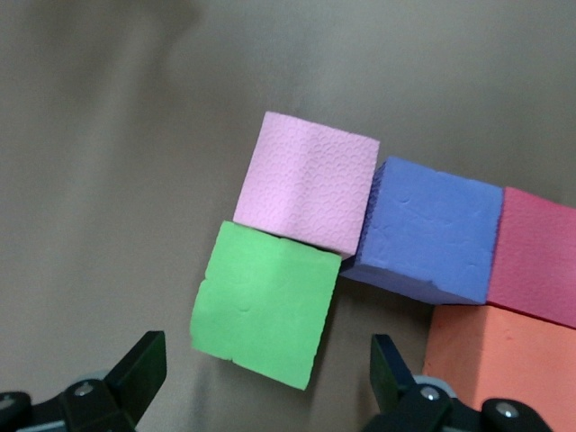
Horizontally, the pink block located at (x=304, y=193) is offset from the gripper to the right.
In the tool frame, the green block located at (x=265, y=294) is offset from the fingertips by 0.1 cm left, 2.9 cm up and 0.4 cm back.
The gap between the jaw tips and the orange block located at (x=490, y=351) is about 10.1 cm.
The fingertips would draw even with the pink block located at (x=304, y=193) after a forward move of 0.9 cm.
